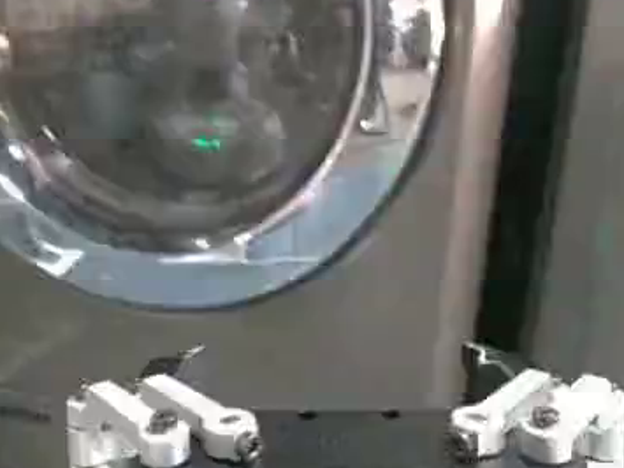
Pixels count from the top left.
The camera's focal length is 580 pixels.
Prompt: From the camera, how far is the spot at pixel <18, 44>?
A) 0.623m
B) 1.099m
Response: A

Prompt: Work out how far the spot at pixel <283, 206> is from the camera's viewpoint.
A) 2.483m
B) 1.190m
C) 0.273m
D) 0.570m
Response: D

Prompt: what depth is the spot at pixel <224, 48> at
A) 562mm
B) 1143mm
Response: A

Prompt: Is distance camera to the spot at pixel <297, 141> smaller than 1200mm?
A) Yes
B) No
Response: A

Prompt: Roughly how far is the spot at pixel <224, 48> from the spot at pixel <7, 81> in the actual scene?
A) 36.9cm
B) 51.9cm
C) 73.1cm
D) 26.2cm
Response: D

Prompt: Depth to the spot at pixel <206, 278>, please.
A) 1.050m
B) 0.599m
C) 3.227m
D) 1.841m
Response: B

